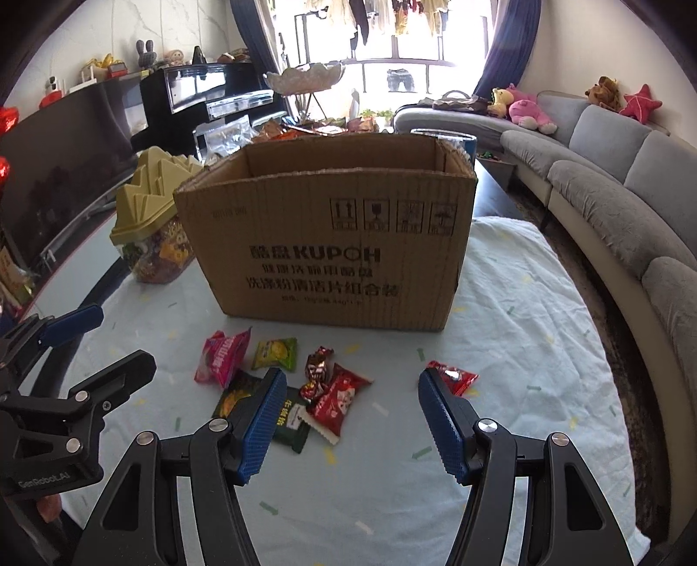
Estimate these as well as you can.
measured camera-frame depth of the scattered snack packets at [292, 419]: 18.2 cm
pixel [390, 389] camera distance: 20.9 cm
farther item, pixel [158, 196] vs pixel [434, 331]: pixel [158, 196]
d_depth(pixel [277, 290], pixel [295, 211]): 6.0 cm
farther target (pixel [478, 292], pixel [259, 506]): pixel [478, 292]
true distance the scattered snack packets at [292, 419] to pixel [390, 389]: 8.2 cm
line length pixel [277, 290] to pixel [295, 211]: 8.3 cm
